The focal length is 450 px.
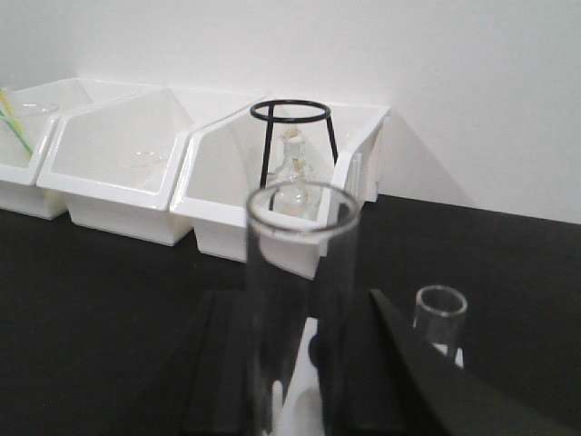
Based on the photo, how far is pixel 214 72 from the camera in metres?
0.598

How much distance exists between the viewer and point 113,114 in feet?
1.736

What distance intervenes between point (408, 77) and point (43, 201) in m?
0.428

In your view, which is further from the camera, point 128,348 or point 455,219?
point 455,219

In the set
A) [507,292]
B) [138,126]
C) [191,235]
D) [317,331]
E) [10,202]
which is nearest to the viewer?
[317,331]

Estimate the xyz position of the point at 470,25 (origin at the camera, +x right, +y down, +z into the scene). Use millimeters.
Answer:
(187, -185, 473)

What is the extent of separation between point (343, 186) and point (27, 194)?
0.351 m

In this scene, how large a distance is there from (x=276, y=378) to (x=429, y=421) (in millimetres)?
41

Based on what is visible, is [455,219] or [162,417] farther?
[455,219]

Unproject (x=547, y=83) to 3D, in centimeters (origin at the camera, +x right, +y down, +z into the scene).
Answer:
(26.5, -12.5, 46.9)

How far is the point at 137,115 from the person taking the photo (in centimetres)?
56.6

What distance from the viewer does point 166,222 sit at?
1.438 feet

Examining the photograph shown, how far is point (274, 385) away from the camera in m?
0.097

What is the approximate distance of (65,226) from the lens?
1.618 feet

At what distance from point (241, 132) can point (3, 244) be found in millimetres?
268

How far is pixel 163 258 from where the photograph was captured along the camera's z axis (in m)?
0.434

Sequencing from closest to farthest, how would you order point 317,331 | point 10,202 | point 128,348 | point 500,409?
point 500,409 → point 317,331 → point 128,348 → point 10,202

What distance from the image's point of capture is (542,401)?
292 mm

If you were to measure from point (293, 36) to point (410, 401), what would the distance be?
0.525m

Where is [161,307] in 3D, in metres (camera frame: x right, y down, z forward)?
(-0.106, 0.085, 0.369)

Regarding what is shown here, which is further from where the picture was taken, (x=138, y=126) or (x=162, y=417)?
(x=138, y=126)

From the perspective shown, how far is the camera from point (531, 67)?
0.469 metres

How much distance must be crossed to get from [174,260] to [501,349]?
28.8 cm
